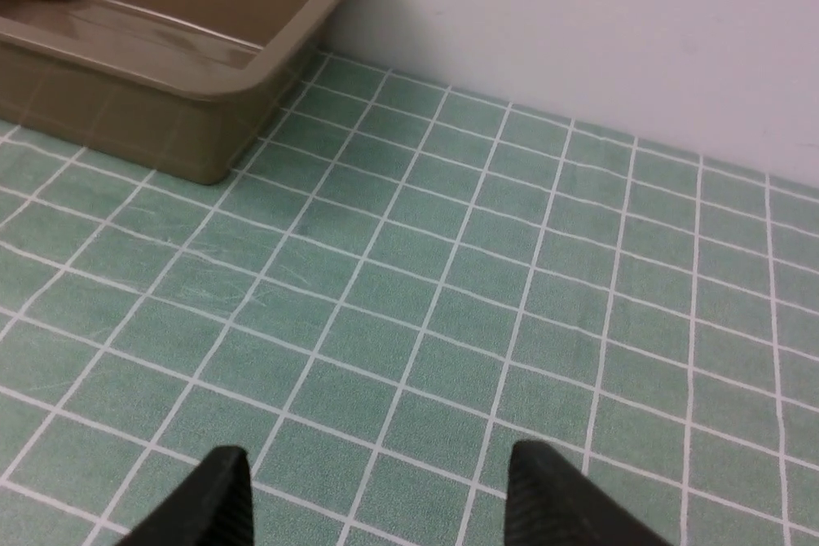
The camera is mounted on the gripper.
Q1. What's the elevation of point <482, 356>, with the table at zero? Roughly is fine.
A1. About 0 inches.

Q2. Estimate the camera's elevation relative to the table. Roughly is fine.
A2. About 12 inches.

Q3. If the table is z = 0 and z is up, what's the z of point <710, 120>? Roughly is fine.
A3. About 1 inch.

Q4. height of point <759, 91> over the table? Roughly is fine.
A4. About 2 inches.

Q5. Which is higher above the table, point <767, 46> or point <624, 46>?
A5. Point <767, 46>.

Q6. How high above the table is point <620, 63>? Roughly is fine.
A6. About 2 inches.

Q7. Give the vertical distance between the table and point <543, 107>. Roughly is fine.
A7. About 0 inches.

